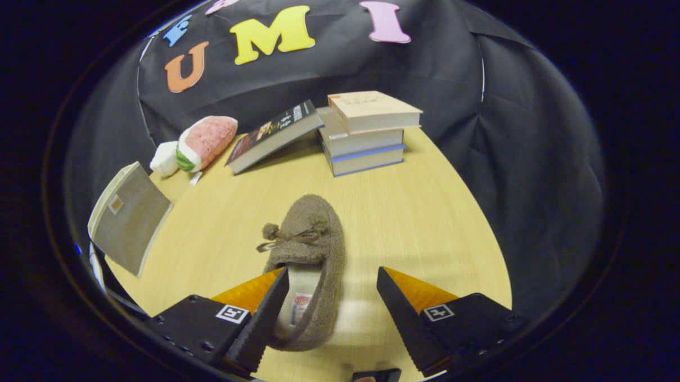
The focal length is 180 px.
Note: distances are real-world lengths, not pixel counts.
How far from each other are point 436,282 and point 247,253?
26.4 centimetres

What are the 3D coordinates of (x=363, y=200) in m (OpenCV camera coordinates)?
(0.039, 0.019, 0.303)

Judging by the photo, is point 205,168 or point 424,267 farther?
point 205,168

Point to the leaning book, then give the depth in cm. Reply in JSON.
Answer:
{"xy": [274, 136], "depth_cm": 36.3}

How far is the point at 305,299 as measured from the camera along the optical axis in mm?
167

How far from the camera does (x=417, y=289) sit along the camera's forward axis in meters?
0.096

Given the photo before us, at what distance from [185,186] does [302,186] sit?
39.6cm

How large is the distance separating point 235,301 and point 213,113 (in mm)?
907

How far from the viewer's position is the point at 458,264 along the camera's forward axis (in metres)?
0.184

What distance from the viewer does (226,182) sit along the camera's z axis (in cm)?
38.7

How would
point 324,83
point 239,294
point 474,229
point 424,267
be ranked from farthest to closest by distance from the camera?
point 324,83 → point 474,229 → point 424,267 → point 239,294

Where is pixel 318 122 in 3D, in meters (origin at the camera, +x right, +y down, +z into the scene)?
(-0.045, -0.168, 0.359)

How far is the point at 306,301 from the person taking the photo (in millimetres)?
164

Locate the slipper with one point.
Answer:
(309, 266)

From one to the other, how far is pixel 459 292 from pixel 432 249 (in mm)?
85

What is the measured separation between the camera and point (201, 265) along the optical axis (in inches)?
7.96

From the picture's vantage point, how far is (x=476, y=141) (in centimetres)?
61.6

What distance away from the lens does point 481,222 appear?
0.233 m

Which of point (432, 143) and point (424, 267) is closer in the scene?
point (424, 267)
